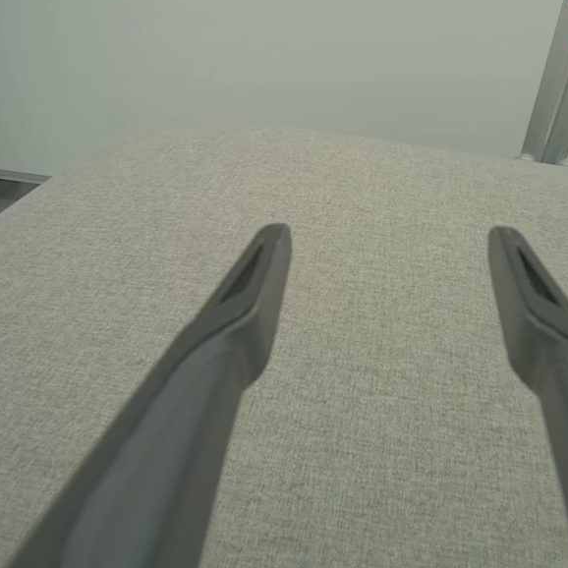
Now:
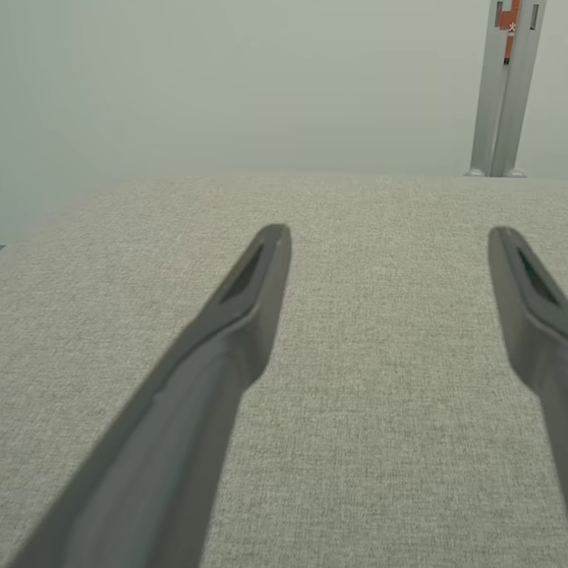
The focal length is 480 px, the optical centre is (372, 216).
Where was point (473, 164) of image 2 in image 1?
[524, 148]
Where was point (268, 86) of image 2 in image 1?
[324, 44]
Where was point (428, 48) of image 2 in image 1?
[497, 20]
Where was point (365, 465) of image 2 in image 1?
[414, 458]
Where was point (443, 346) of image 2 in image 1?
[503, 340]
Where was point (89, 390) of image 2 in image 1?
[129, 338]
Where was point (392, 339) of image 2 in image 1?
[448, 325]
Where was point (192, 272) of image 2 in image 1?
[240, 227]
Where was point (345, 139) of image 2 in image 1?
[396, 107]
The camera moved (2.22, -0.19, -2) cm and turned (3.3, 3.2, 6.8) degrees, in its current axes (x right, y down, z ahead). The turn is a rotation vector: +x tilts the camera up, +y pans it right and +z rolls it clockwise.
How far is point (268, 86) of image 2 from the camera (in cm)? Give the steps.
In image 1: (324, 44)
Lens distortion: small
Without the rotation = (324, 44) rotated by (-3.3, -3.2, -6.8) degrees = (280, 82)
Parallax in x = 280 − 268 = 12 px
Pixels from centre = 280 − 372 = -92 px
Depth = (focal length × move right − pixels from centre × move ahead) / parallax = (480 × 2.22 − (-92) × (-2)) / 12 = (1065.6 − 184) / 12 = 881.6 / 12 = 73.5 cm
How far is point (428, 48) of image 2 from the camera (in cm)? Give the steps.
In image 1: (497, 20)
Lens distortion: small
Without the rotation = (497, 20) rotated by (-3.3, -3.2, -6.8) degrees = (445, 42)
Parallax in x = 445 − 428 = 17 px
Pixels from centre = 445 − 372 = 73 px
Depth = (focal length × move right − pixels from centre × move ahead) / parallax = (480 × 2.22 − 73 × (-2)) / 17 = (1065.6 − (-146)) / 17 = 1211.6 / 17 = 71.3 cm
